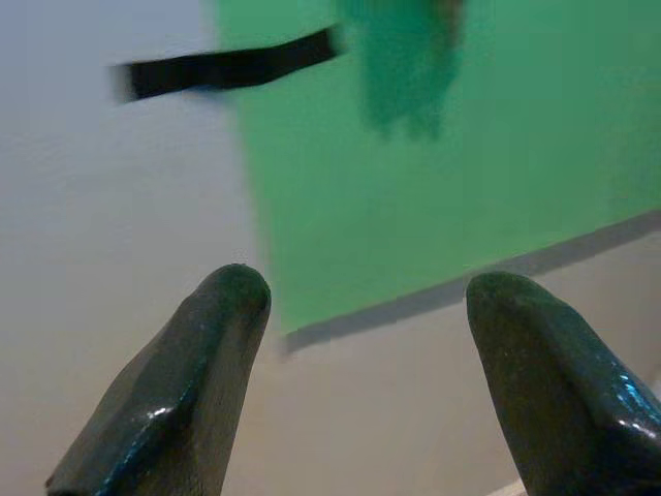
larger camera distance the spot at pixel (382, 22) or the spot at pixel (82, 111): the spot at pixel (382, 22)
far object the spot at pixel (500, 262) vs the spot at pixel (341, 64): the spot at pixel (500, 262)
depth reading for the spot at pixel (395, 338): 358 millimeters
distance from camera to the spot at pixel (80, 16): 174 millimeters
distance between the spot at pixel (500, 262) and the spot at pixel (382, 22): 219 millimeters
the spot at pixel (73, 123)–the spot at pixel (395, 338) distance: 275 millimeters
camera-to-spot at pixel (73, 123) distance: 193 millimeters
